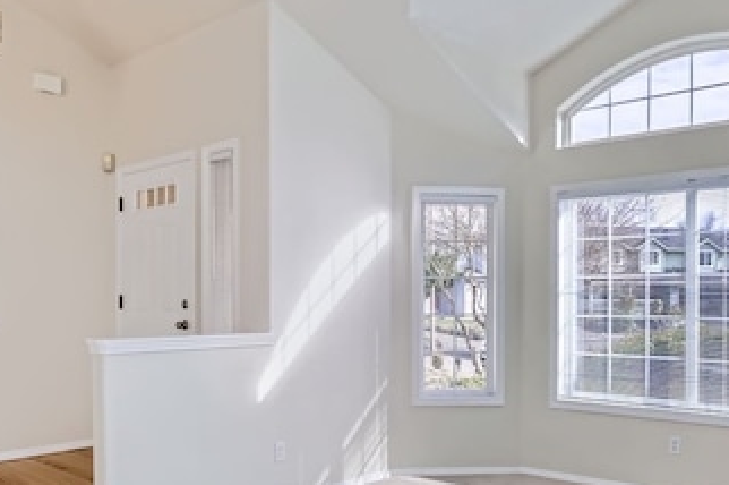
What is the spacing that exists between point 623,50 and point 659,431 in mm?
2591

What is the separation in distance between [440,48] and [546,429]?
2746 mm

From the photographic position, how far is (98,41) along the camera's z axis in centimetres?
568

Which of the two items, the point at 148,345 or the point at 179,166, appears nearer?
the point at 148,345

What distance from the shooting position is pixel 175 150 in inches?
204

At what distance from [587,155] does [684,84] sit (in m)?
0.76

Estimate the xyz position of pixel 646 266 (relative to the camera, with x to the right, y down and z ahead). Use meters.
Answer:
(1.92, 0.17, 4.64)

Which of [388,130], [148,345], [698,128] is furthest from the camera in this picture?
[388,130]

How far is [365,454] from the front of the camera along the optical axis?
4893 mm

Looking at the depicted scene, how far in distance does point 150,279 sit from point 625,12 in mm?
3871

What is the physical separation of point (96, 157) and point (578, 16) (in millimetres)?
3786

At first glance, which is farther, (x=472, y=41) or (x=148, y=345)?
(x=472, y=41)

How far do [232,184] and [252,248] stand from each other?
48 cm

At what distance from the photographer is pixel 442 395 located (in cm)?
511

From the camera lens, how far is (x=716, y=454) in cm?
418

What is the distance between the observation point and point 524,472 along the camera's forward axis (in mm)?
5005

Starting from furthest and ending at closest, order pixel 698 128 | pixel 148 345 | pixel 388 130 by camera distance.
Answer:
pixel 388 130, pixel 698 128, pixel 148 345

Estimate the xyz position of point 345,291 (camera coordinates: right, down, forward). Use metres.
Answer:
(-0.12, 0.35, 4.88)

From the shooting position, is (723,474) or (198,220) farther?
(198,220)

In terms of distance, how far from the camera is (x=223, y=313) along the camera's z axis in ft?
15.5

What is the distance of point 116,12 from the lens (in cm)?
523

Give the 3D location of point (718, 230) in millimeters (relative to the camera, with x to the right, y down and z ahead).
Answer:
(2258, -76, 4340)

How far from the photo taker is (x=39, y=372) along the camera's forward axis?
17.8 feet
